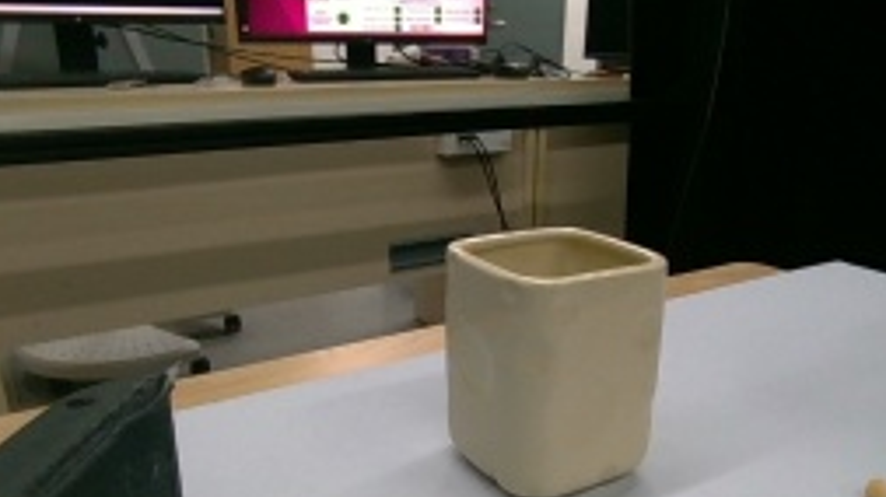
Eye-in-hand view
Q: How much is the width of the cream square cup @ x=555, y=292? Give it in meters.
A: 0.097
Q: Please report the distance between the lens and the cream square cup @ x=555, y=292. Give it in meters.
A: 0.309
